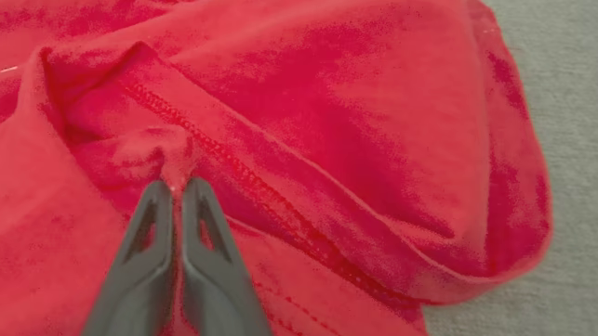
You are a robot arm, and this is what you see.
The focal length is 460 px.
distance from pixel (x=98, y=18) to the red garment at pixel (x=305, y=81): 4.3 in
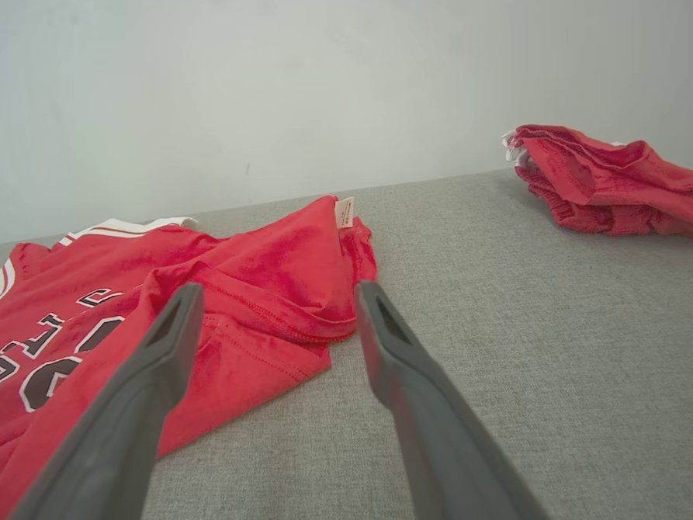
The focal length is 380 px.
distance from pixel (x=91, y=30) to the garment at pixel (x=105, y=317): 18.3 in
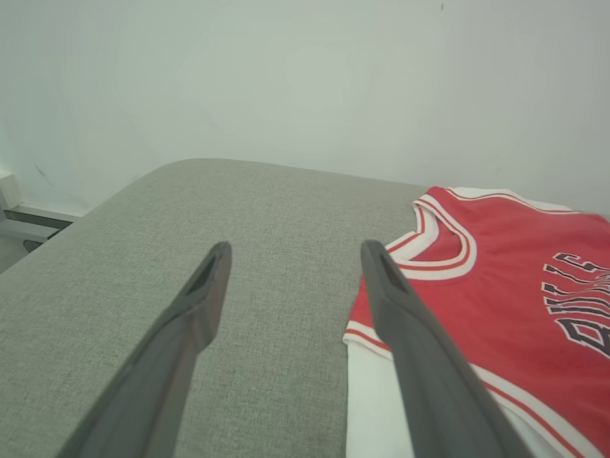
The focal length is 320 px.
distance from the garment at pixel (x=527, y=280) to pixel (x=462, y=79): 16.5 in
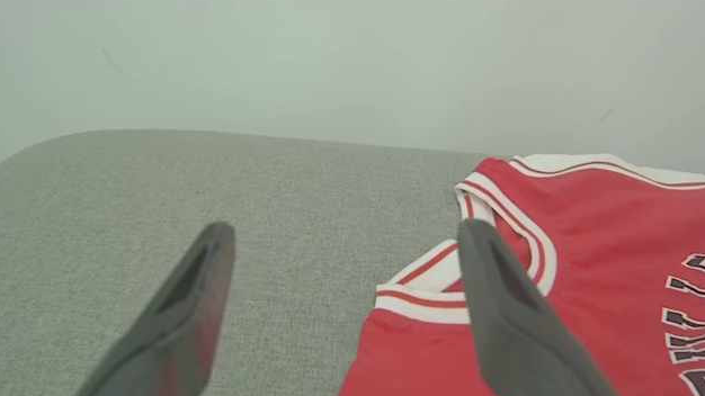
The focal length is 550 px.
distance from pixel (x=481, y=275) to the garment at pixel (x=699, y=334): 9.2 in
